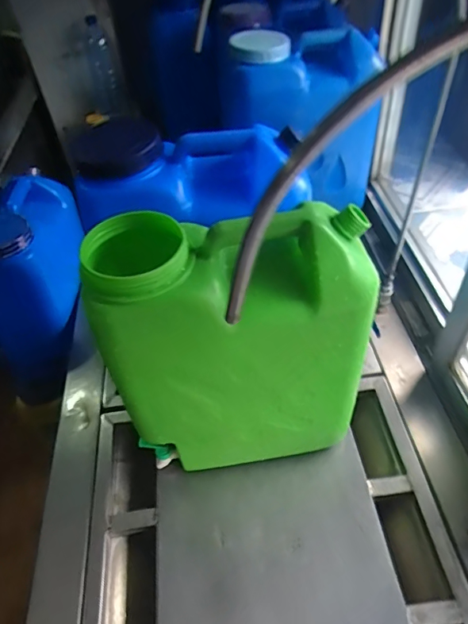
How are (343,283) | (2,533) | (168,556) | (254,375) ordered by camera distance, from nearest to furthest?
(343,283)
(254,375)
(168,556)
(2,533)

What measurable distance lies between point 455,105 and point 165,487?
1194mm

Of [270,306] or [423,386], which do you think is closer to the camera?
[270,306]

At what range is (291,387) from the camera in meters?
0.583

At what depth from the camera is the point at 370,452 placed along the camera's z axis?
80.3 cm

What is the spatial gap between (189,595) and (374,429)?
40.6 cm

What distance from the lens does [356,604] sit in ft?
1.992

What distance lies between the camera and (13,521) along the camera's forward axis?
1.342m

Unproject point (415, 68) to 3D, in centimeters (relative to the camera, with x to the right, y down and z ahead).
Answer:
(41.7, -55.9, 105.9)

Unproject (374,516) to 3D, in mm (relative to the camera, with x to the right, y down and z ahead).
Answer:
(202, 294, 662)

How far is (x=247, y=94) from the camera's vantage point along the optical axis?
3.369 feet

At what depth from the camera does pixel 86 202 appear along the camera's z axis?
0.634 meters

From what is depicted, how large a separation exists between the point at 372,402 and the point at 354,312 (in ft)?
1.268

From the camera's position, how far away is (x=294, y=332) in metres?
0.521

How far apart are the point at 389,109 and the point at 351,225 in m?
0.735

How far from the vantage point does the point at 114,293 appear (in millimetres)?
468

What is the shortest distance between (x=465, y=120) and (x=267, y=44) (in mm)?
624

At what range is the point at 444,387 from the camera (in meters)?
0.820

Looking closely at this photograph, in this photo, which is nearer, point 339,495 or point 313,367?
point 313,367

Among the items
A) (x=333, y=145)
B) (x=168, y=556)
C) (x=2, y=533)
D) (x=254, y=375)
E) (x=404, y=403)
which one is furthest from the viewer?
(x=2, y=533)

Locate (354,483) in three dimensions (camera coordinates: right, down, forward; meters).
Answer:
(0.181, 0.258, 0.692)

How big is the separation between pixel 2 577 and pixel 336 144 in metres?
1.451

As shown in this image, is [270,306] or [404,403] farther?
[404,403]
